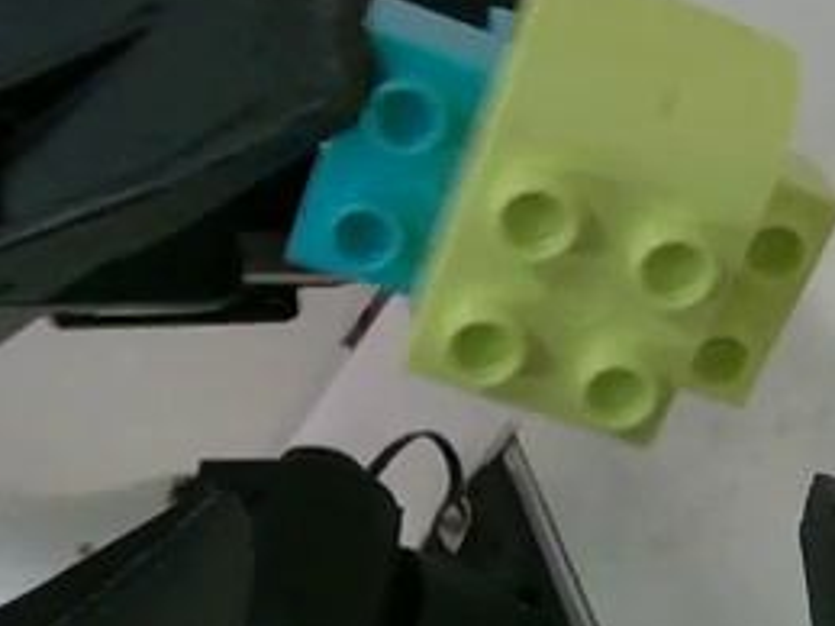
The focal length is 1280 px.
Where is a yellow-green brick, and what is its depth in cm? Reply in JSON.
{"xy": [633, 140], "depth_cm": 13.7}
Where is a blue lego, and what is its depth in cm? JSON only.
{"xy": [382, 182], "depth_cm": 15.4}
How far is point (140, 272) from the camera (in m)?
0.21
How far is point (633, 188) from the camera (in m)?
0.14
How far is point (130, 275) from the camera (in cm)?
20.9
